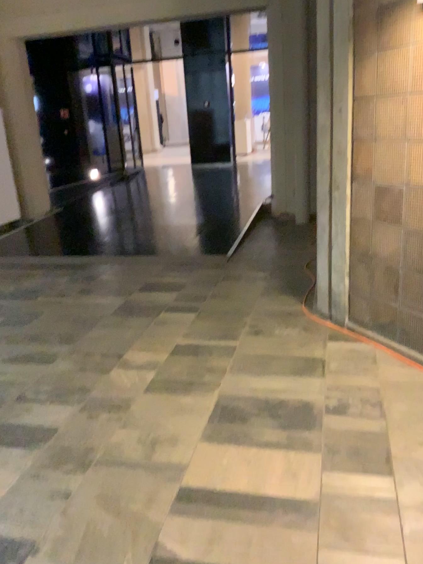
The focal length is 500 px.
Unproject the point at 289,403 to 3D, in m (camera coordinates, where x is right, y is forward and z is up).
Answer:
(0.43, 2.79, -0.67)

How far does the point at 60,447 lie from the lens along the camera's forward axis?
2524 millimetres

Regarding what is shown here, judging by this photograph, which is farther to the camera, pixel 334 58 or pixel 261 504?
pixel 334 58

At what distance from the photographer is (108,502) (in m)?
2.16

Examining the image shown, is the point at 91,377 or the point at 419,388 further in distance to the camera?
the point at 91,377

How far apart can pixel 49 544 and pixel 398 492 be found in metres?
1.41

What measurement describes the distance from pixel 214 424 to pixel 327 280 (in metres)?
1.58

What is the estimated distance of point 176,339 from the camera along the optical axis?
3616 millimetres

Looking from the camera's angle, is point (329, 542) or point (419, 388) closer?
point (329, 542)

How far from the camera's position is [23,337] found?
3863 mm

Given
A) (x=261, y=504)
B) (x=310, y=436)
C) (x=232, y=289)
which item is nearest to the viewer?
(x=261, y=504)

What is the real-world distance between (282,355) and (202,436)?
100 centimetres

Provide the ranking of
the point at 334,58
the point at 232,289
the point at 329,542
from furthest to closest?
the point at 232,289
the point at 334,58
the point at 329,542

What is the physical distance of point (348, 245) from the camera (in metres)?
3.38

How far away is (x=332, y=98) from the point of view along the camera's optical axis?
3.27m

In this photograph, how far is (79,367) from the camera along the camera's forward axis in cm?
332

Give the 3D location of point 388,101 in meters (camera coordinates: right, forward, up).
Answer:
(1.02, 2.87, 1.04)

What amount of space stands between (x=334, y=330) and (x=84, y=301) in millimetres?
2200

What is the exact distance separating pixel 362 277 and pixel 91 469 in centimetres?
211

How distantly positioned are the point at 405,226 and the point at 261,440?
1.53 meters

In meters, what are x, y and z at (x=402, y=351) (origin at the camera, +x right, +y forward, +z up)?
(1.18, 3.10, -0.43)

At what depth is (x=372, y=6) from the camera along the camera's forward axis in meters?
2.85

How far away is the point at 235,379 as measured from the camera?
10.0 feet
